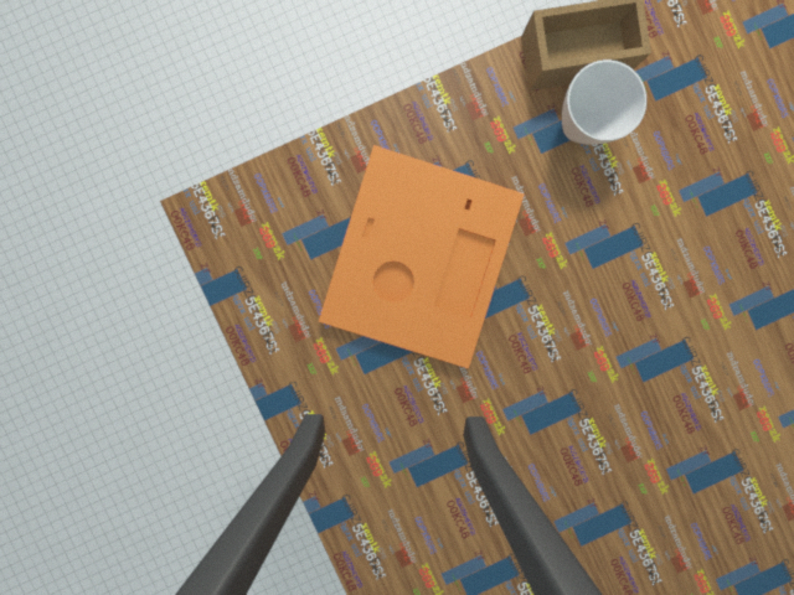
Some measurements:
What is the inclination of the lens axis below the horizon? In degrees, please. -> 89
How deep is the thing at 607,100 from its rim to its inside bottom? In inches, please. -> 1.6
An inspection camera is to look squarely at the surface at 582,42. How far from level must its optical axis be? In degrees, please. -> 90
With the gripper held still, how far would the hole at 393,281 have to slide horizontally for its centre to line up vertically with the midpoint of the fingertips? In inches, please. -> 3.3
